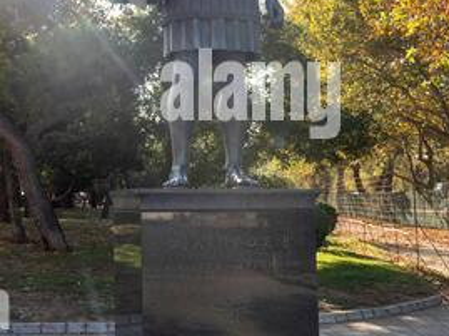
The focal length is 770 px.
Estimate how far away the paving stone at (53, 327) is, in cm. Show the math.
Opposite edges: (40, 327), (67, 327)
Real span ≈ 38.4 cm
Span in pixels = 67 - 40 = 27 px
Distance from the camera = focal length * real span / span in pixels = 770 * 38.4 / 27 = 1095.1 cm
